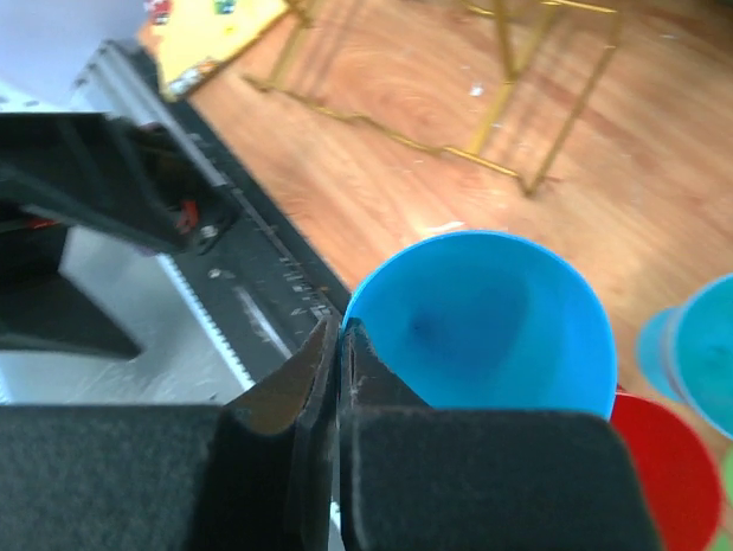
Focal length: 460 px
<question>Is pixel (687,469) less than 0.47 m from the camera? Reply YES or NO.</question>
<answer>YES</answer>
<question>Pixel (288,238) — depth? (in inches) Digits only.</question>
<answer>20.2</answer>
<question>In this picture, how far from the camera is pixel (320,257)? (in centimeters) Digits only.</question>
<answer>49.3</answer>
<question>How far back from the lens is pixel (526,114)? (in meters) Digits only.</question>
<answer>0.419</answer>
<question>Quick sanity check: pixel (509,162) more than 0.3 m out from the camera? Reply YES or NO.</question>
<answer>YES</answer>
